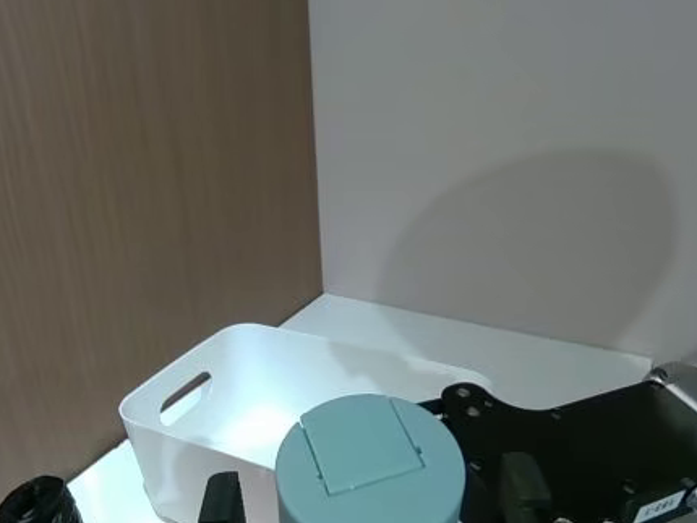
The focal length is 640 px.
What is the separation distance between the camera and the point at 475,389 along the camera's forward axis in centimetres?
24.1

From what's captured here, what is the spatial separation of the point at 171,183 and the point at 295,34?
0.28 m

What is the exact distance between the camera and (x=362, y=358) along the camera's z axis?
0.64 metres

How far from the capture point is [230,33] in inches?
29.08

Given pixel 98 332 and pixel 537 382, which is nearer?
pixel 98 332

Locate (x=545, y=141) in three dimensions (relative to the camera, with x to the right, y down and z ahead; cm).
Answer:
(23.1, -14.1, 75.2)

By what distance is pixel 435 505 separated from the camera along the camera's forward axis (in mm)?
145

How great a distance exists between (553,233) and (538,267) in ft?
0.16

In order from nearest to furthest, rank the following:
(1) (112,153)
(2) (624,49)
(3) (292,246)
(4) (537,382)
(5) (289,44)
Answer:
1. (1) (112,153)
2. (2) (624,49)
3. (4) (537,382)
4. (5) (289,44)
5. (3) (292,246)

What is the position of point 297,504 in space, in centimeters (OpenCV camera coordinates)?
(-1.2, 5.6, 14.6)

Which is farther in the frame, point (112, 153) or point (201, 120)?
point (201, 120)

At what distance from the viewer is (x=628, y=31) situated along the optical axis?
67.1 centimetres

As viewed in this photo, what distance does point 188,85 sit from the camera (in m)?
0.69

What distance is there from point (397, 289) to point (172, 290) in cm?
33.7

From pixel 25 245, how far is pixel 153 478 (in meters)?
0.23

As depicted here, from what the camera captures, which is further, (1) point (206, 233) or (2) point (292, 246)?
(2) point (292, 246)

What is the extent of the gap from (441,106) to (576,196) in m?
0.20

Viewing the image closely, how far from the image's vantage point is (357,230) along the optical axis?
928mm

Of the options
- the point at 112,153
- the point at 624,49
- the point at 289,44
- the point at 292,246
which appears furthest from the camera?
the point at 292,246

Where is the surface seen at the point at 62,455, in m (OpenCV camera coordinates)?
(-0.284, 0.193, 0.626)

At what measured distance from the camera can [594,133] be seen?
72.3 centimetres

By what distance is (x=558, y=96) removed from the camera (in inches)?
28.63

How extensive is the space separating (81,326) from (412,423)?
531 mm
